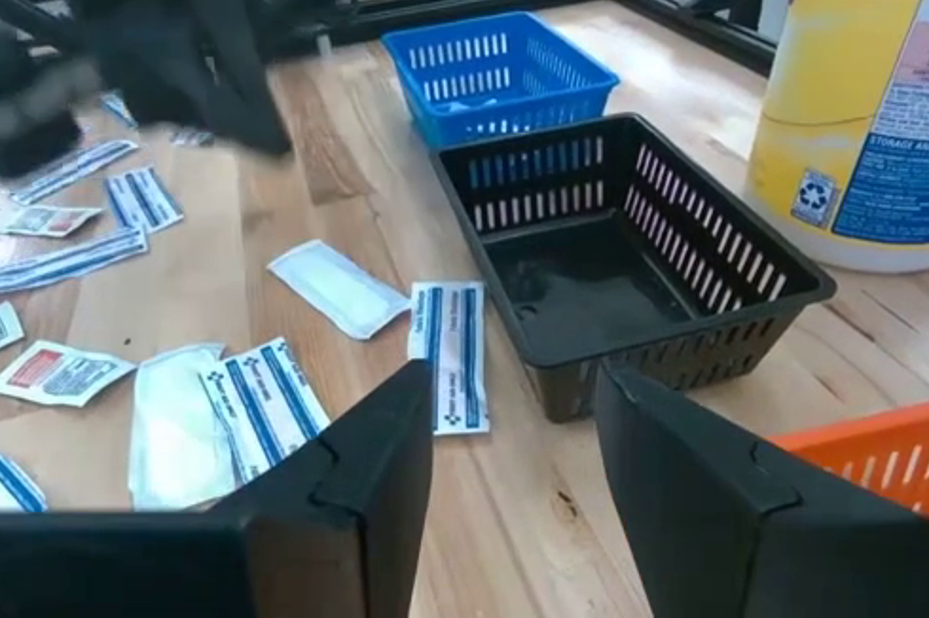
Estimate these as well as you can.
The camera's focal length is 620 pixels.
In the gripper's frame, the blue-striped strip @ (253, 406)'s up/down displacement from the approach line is 81mm down.
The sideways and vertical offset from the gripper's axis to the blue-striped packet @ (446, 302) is 17mm left and 57mm down.
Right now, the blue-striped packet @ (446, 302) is 185mm from the gripper tips.
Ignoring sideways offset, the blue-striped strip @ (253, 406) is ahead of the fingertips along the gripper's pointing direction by 122mm.
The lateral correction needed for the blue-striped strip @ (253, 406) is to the left.
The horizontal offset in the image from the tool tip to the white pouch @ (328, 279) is 77mm left.
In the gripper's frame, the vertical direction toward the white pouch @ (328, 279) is down.
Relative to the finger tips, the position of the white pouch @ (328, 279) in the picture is higher.
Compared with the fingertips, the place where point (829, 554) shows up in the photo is lower.
